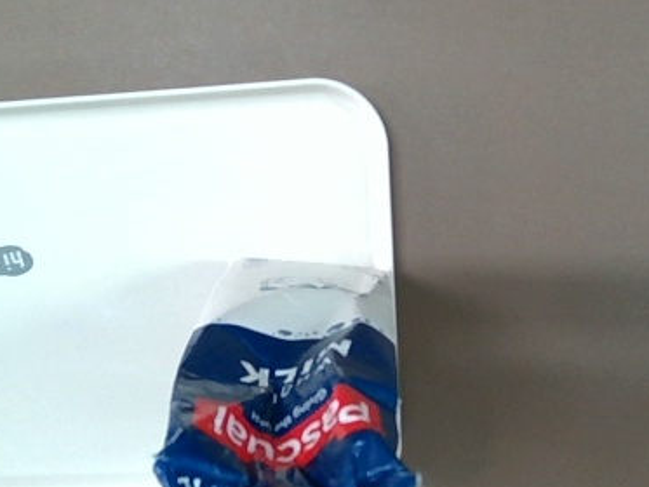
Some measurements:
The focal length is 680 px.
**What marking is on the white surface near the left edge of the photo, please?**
A grey rounded mark reading "hi".

**Camera distance of the milk at 287,411?**
6.4 in

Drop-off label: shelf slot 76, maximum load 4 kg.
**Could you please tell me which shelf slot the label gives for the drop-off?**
The label gives shelf slot 76.

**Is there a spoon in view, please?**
No, there isn't.

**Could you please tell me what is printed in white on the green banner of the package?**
The banner is red, and it says Pascual.

